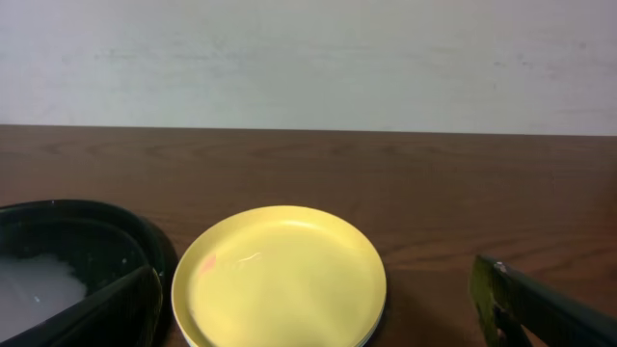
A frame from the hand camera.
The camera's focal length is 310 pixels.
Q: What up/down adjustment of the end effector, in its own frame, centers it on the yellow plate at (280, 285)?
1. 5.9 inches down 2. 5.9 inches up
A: 1.
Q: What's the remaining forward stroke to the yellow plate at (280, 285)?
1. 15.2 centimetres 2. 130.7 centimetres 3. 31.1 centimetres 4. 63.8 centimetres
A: 1.
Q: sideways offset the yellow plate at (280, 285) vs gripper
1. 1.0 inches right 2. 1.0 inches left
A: 2.
